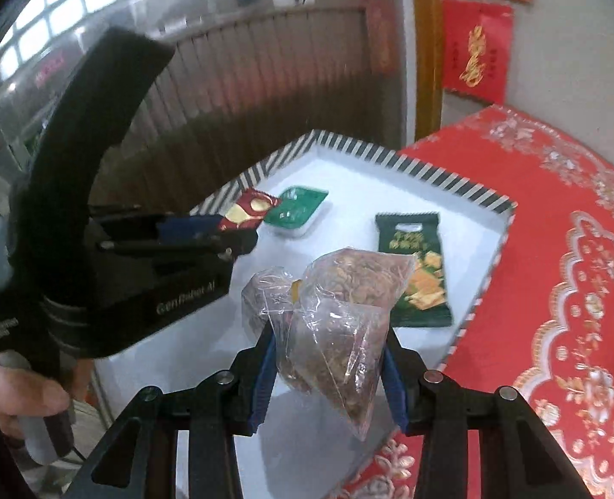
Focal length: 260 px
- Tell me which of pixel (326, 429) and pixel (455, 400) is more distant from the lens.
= pixel (326, 429)
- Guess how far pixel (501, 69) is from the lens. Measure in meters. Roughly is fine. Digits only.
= 0.35
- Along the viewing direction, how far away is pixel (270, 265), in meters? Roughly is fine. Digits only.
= 0.21
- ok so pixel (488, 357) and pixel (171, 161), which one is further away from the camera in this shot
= pixel (171, 161)
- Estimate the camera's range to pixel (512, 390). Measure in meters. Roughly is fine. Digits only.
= 0.05
